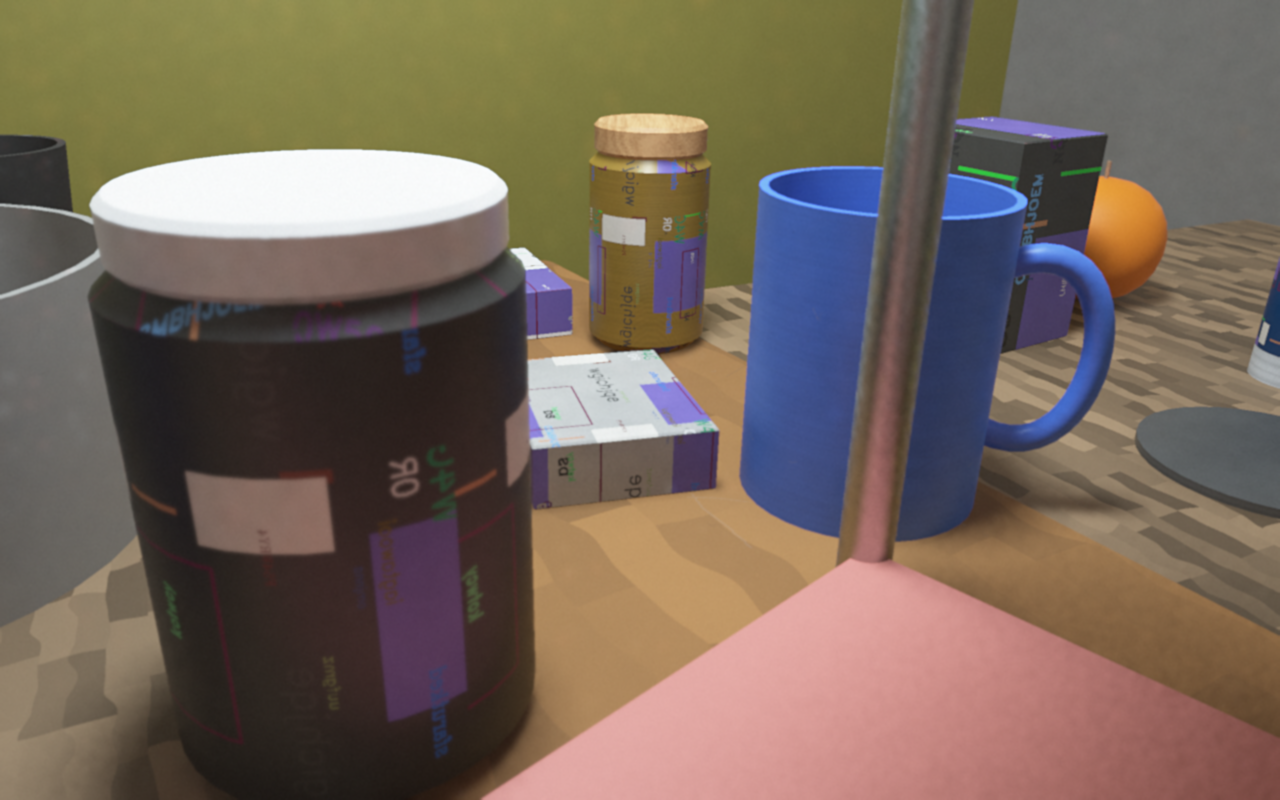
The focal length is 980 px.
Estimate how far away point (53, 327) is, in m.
0.282
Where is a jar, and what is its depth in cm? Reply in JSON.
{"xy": [648, 231], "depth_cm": 47.2}
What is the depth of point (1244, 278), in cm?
66.7
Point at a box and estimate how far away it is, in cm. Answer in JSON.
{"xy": [615, 431], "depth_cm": 35.6}
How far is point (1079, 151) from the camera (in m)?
0.494
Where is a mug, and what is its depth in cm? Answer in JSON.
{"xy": [957, 357], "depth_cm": 31.6}
